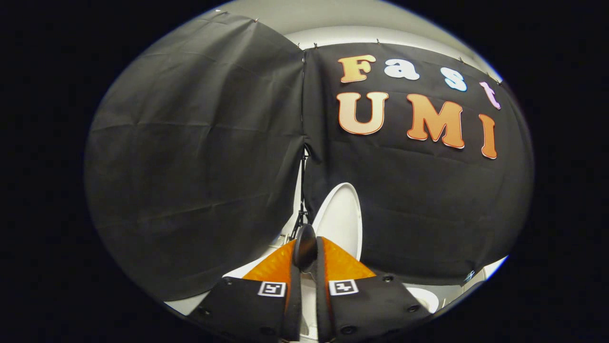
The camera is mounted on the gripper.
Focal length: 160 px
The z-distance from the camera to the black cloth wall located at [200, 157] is 524 millimetres.
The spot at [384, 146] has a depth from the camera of 832 millimetres.
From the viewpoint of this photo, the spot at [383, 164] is 850 millimetres away.
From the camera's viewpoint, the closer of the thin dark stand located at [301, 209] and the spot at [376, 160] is the spot at [376, 160].
